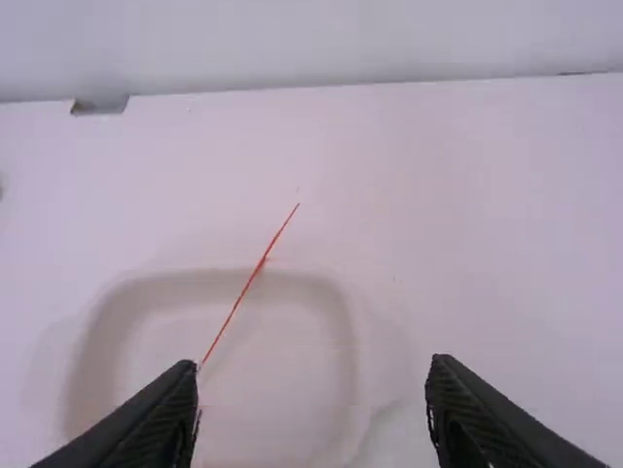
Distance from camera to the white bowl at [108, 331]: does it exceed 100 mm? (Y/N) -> Y
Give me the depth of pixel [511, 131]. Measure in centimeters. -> 40.7 cm
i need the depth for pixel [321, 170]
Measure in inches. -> 15.1 in
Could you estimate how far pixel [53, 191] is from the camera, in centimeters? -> 37.6 cm
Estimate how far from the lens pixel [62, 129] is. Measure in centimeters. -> 42.8 cm
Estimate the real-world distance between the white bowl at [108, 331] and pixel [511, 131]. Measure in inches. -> 16.7 in
